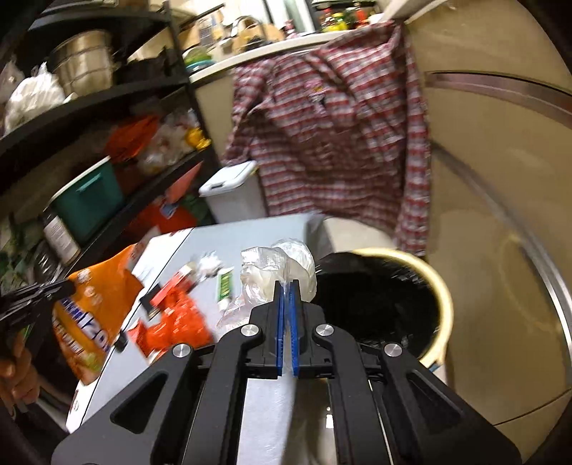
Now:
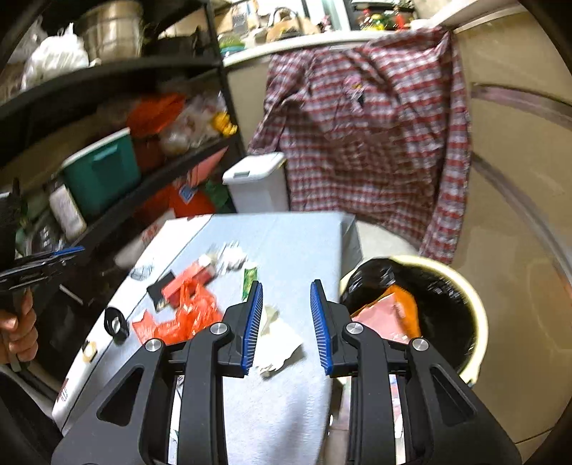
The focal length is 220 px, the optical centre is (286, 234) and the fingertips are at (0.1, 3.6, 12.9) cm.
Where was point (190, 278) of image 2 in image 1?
[174, 286]
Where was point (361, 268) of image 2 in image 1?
[322, 264]
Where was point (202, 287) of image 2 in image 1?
[184, 294]
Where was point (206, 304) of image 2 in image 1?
[186, 307]
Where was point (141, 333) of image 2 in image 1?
[136, 339]
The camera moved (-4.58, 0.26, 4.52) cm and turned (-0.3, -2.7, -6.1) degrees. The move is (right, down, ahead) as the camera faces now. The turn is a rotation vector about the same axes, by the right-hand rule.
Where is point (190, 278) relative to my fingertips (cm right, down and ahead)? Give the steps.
In image 1: (174, 286)
Lens distortion: too large to triangulate
Depth by eye ~ 33.7 cm
Right of the camera ~ -15.9 cm
Down from the camera ~ 7.3 cm
Offset = (right, down, depth) - fingertips = (-15.9, 7.3, 33.7) - (0.1, 3.6, 12.9) = (-16.0, 3.7, 20.8) cm
If I closed now, would that point be between the fingertips? no
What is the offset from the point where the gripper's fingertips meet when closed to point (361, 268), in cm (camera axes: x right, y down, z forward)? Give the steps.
In image 1: (322, 264)
Lens distortion: too large to triangulate
Depth by eye ~ 32.8 cm
Right of the camera ~ 11.8 cm
Down from the camera ~ 5.4 cm
Offset = (right, down, depth) - fingertips = (11.8, 5.4, 32.8) - (0.1, 3.6, 12.9) = (11.7, 1.8, 19.9) cm
If I closed now, would that point be between the fingertips? no
